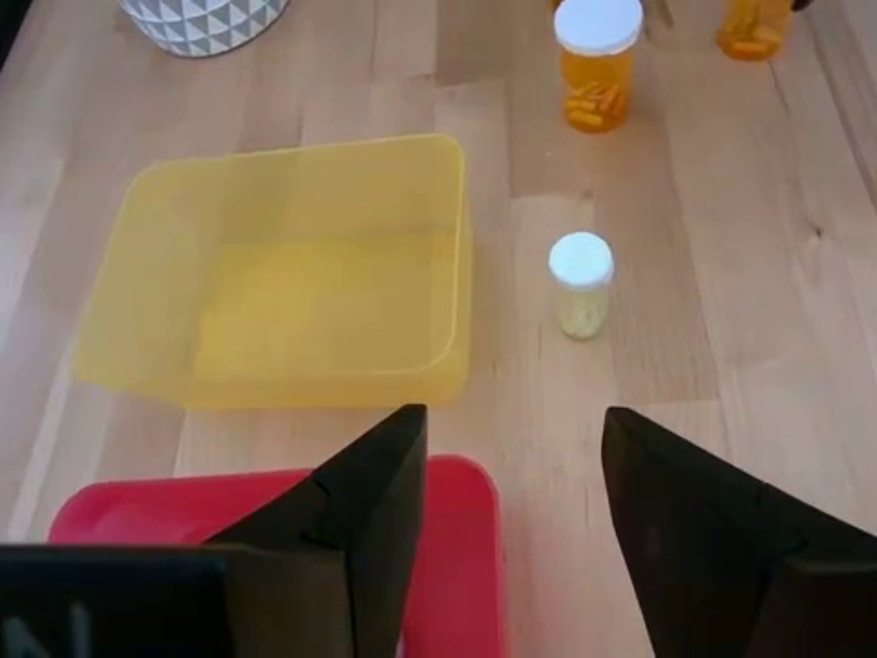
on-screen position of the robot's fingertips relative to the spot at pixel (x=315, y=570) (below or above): Above.
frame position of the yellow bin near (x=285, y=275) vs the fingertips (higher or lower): Higher.
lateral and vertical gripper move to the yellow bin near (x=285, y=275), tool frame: 117 millimeters to the left / 31 millimeters down.
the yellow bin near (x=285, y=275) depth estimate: 353 millimeters.
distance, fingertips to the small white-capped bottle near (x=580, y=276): 155 millimeters.
